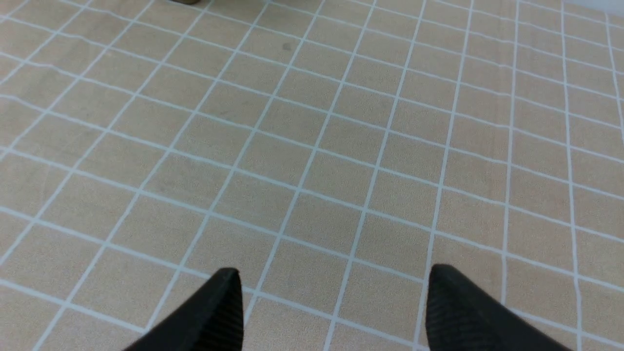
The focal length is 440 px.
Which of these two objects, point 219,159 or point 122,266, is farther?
point 219,159

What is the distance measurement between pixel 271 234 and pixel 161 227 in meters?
0.07

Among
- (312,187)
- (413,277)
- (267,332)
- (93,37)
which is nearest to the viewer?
(267,332)

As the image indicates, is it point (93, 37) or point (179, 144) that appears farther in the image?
point (93, 37)

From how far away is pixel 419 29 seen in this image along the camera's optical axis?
0.43 metres

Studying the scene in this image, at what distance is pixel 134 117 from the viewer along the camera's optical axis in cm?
32.7

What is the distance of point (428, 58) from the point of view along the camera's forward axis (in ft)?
1.32

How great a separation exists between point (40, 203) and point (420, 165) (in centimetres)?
25.8

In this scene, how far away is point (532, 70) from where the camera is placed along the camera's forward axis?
409mm

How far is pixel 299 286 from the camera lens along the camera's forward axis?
0.27m

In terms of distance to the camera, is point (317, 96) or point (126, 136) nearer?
point (126, 136)

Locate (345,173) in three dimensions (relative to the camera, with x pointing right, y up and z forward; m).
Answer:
(0.017, 0.007, 0.319)

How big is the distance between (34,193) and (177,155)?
9.0 cm

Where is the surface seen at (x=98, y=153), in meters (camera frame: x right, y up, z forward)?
(-0.154, 0.021, 0.306)

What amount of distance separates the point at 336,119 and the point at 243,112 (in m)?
0.07

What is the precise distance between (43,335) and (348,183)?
0.664ft

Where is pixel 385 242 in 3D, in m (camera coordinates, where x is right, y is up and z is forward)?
(0.042, -0.039, 0.291)

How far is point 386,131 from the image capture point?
1.138 feet

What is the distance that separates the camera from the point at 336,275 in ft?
0.90

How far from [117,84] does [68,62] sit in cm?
4.7

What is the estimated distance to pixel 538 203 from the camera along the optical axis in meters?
0.32

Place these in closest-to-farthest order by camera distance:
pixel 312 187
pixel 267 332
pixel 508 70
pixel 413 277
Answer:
pixel 267 332 < pixel 413 277 < pixel 312 187 < pixel 508 70

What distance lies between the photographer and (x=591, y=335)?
27.0 cm
